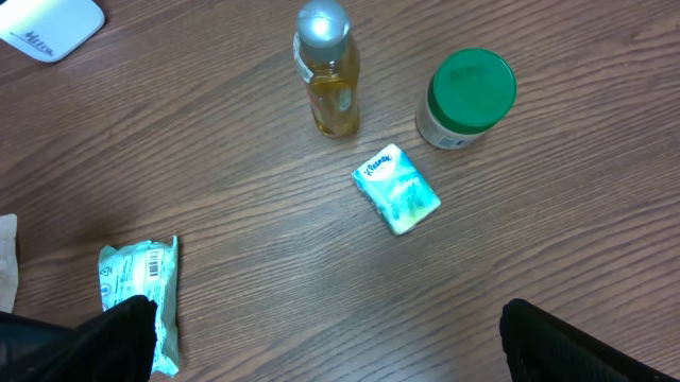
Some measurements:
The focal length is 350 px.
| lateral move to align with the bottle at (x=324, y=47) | Left: 0.8 cm |
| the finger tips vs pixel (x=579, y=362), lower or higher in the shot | Higher |
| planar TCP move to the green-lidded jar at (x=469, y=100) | Right: 10.2 cm and up: 2.3 cm |
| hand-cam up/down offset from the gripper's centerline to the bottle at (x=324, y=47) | Up: 6.3 cm |
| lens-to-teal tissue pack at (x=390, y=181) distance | 32.1 cm |
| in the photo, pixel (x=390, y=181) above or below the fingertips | Above |
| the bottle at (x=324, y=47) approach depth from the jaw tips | 14.8 cm |
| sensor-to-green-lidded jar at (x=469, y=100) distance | 26.9 cm |
